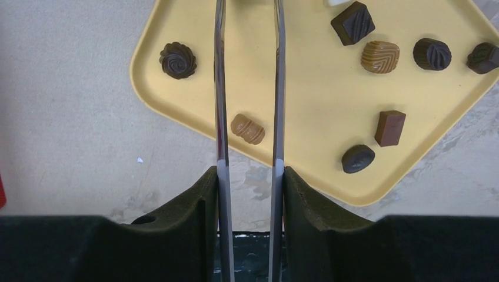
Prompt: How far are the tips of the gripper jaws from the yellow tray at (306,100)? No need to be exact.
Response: approx. 5 inches

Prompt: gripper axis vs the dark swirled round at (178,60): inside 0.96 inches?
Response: no

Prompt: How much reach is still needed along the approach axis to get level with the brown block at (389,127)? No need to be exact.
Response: approx. 4 inches

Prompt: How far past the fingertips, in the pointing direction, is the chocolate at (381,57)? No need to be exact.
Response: approx. 5 inches

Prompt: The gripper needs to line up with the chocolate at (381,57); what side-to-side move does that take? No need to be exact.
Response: right by 4 inches

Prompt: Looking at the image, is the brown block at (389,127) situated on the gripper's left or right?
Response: right

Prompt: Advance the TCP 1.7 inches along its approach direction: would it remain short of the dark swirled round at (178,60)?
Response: yes

